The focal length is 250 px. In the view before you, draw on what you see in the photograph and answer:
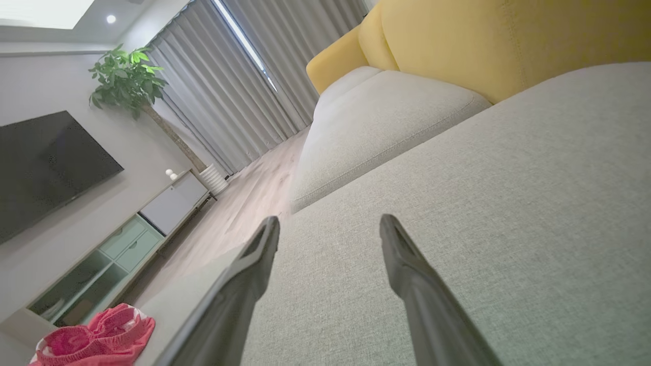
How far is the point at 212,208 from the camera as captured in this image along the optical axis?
289.8 centimetres

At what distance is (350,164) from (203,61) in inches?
146.87

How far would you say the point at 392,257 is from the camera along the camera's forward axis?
8.5 centimetres

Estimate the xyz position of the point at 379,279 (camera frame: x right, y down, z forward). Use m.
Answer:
(0.050, 0.071, 0.232)

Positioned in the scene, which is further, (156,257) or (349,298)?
(156,257)

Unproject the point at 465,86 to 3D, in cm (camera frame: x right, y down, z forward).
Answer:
(37.1, -31.1, 65.7)

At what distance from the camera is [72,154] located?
6.952ft

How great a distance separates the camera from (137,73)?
273.4 centimetres

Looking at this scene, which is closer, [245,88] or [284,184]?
[284,184]

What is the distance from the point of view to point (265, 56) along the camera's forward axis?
3.304m

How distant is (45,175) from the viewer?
1.879 meters

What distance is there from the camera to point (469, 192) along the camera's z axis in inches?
10.02

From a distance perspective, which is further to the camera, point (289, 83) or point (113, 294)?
point (289, 83)

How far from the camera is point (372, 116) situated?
2.413 feet

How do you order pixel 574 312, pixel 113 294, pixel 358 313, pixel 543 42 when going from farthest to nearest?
pixel 113 294 → pixel 543 42 → pixel 358 313 → pixel 574 312

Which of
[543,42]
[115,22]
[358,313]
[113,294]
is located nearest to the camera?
[358,313]

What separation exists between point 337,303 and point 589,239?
196 mm

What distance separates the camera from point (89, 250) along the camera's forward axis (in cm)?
174.3

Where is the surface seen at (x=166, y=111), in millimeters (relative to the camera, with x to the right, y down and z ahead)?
(-2298, -1317, 3549)

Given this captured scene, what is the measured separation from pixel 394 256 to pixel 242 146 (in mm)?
4147

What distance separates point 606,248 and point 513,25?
1.555 feet

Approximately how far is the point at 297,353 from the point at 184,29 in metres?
4.229

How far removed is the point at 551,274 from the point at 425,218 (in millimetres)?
114
